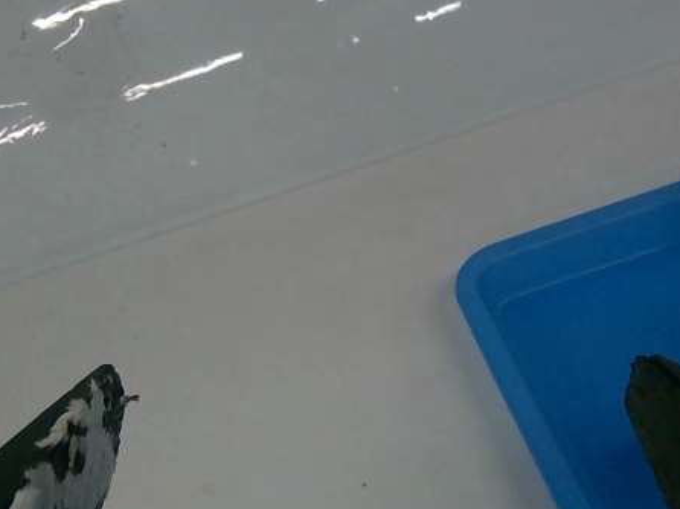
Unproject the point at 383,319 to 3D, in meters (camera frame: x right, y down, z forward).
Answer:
(0.028, 0.043, 0.406)

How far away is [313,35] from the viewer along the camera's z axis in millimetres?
494

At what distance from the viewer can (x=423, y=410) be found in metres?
0.354

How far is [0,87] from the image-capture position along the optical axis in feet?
1.578

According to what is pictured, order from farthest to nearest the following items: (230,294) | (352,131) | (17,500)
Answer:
(352,131)
(230,294)
(17,500)

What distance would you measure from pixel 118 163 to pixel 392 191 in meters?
0.232

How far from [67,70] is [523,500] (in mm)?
445

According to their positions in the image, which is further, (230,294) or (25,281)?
(25,281)

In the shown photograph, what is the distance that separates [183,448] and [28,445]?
31.8 cm

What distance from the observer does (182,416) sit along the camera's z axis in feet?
1.286

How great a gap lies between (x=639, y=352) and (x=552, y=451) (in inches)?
3.73

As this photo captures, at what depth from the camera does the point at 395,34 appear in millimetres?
500

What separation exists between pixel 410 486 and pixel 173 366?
0.186 metres

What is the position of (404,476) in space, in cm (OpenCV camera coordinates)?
(3.5, 11.9, 33.1)

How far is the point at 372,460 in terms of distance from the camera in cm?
34.1

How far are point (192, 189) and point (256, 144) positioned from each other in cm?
6.9

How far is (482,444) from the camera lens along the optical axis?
0.332 meters

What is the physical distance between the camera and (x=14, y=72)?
47.8 centimetres

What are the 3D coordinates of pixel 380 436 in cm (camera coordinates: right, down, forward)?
(2.3, 10.3, 35.0)

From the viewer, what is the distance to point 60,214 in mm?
525

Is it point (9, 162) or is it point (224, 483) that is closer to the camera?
point (224, 483)

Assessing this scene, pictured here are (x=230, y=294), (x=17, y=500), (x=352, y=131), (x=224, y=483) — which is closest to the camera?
(x=17, y=500)
